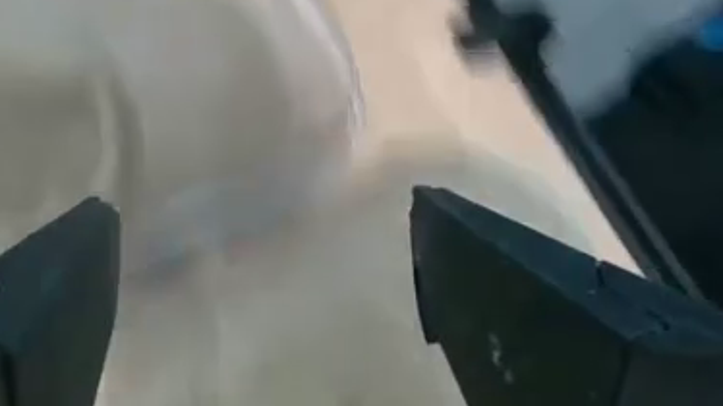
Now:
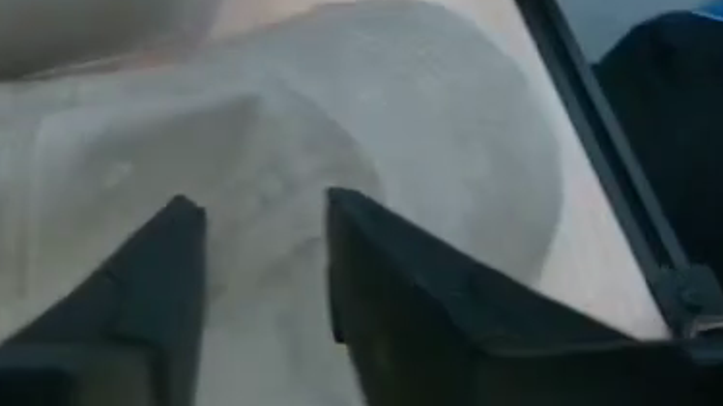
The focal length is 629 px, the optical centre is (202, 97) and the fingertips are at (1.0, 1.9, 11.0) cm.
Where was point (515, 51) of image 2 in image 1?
[551, 175]
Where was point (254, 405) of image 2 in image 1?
out of view
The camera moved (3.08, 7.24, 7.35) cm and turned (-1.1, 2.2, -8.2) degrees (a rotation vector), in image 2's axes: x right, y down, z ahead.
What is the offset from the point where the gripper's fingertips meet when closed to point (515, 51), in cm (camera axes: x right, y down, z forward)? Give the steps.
In image 1: (551, 175)
Lens distortion: small
With the camera's turn undone = (551, 175) rotated by (1.1, -2.2, 8.2) degrees = (506, 208)
Shift in y = 208 - 51 = 157 px
Pixels from centre = 208 - 97 = 111 px
Depth = (focal length * move down - pixels from centre * move ahead) / shift = (629 * 7.24 - 111 * 7.35) / 157 = (4553.96 - 815.85) / 157 = 3738.11 / 157 = 23.8 cm
Right of the camera: about 12.0 cm
Down from the camera: about -1.8 cm
Offset = (right, down, depth) - fingertips = (12.0, -1.8, 23.8) - (1.0, 1.9, 11.0) = (11.0, -3.7, 12.8) cm
Between the fingers? no
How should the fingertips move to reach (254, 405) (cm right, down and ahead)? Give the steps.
In image 1: out of view, so can't triangulate
Depth: about 17.8 cm
Right of the camera = (x - centre x) * depth / focal length = (254 - 202) * 17.8 / 629 = 1.5 cm
Down from the camera = (y - centre y) * depth / focal length = (405 - 97) * 17.8 / 629 = 8.7 cm
Offset = (right, down, depth) - fingertips = (1.5, 8.7, 17.8) - (1.0, 1.9, 11.0) = (0.5, 6.8, 6.8) cm
Between the fingers? no
